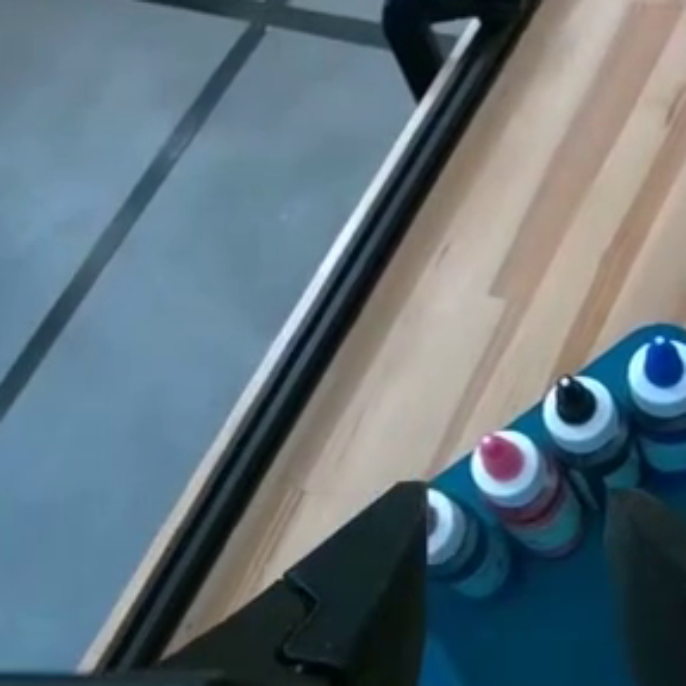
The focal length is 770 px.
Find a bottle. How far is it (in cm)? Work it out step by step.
Location: (532, 501)
Endpoints: (499, 516), (557, 471)
Size in pixels = sqrt((557 - 499)^2 + (516 - 471)^2) = 73 px
Real size ≈ 3.0 cm
Distance = focal length * real size / size in pixels = 770 * 3.0 / 73 = 31.6 cm
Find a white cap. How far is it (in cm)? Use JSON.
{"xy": [663, 403], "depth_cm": 29.7}
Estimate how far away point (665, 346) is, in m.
0.297
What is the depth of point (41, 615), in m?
1.512
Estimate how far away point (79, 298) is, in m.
1.851
